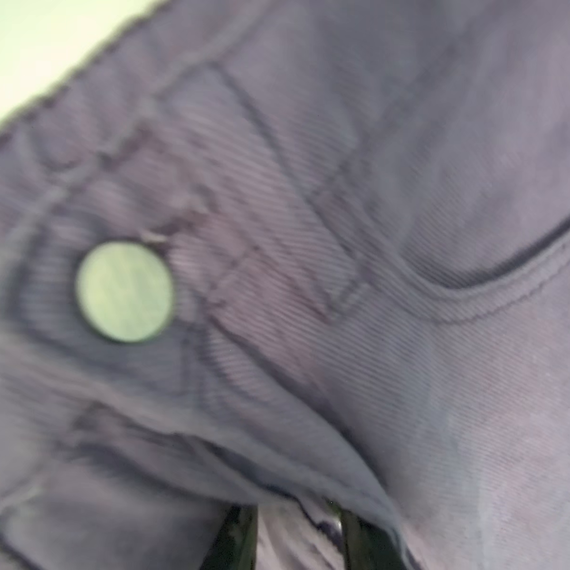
> Which should a helper touch first if told to work through the objects from left to right in this photo, the pocket slit near x=545, y=246 or the pale button near x=124, y=291?
the pale button
> If a robot used the pocket slit near x=545, y=246's position as its estimate of where the pale button near x=124, y=291 is, which way would that estimate be off in the image, left or right?
right
